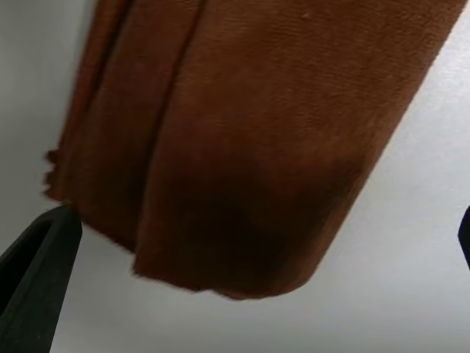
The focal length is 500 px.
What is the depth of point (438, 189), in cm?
19.4
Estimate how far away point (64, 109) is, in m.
0.188
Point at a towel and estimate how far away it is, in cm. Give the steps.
Location: (252, 118)
Opposite edges: (85, 49), (387, 142)
Span in the image = √((387 - 85)² + (142 - 49)²) = 316 px
True span ≈ 10.4 cm
Depth = focal length × true span / span in the image = 500 × 10.4 / 316 = 16.5 cm
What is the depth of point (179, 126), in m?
0.156
